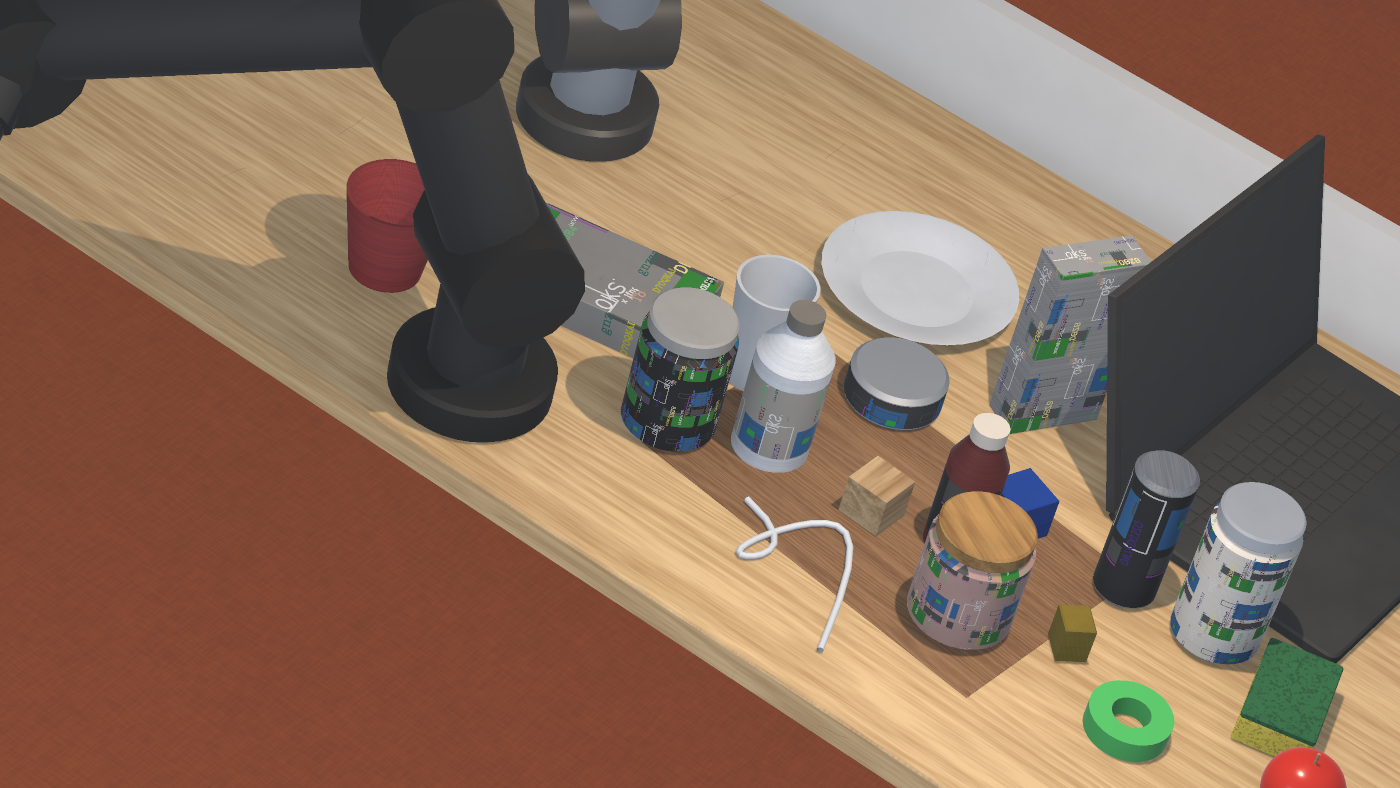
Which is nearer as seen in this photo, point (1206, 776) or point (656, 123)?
point (1206, 776)

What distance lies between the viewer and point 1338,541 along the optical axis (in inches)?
126.46

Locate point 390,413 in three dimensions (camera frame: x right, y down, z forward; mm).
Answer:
(-250, 16, 3113)

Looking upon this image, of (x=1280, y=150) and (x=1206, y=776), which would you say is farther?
(x=1280, y=150)

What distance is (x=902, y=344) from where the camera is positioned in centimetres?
325.1

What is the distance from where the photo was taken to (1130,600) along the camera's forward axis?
3.105 meters

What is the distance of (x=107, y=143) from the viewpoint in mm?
3293

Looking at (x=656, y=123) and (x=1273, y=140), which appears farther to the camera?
(x=1273, y=140)

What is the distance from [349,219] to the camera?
3190 mm

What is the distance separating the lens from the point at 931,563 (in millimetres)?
3007

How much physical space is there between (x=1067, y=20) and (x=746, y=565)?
79.74 inches

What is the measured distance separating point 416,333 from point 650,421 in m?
0.204

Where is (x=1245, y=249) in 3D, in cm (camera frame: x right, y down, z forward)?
(45.8, -12.1, 323.9)

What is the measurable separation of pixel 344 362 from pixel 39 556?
2.770 feet

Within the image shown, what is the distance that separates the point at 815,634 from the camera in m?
3.023

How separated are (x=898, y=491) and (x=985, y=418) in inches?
4.04

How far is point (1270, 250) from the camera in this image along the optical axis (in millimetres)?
3278
